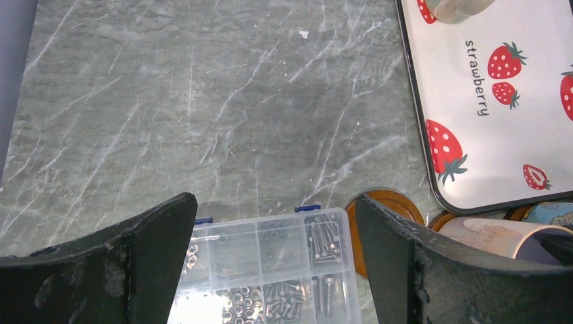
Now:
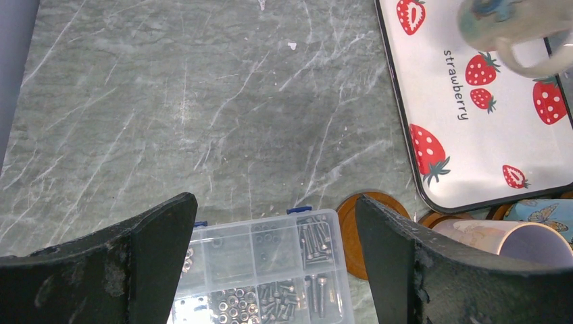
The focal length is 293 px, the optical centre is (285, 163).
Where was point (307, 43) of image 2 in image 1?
[320, 31]
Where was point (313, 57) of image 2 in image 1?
[326, 46]
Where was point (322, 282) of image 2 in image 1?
[329, 282]
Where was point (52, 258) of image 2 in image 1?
on the gripper
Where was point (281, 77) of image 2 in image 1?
[291, 67]
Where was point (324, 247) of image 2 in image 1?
[332, 246]
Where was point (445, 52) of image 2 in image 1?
[467, 43]
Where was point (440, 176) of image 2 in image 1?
[456, 175]
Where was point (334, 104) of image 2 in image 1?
[347, 97]
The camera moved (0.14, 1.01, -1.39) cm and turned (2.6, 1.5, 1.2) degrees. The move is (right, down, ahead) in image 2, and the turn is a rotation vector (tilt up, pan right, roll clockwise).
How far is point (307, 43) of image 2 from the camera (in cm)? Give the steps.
In image 1: (320, 31)
Lens distortion: small
Corrected for the turn = (320, 31) rotated by (-2.6, -1.5, -1.2) degrees = (309, 46)
Disparity in y = 46 - 43 = 3 px, too small to triangulate
Estimated depth ≈ 40.4 cm
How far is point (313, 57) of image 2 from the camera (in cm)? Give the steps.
In image 1: (326, 46)
Lens distortion: small
Corrected for the turn = (326, 46) rotated by (-2.6, -1.5, -1.2) degrees = (315, 61)
Disparity in y = 61 - 57 = 4 px, too small to triangulate
Estimated depth ≈ 40.2 cm
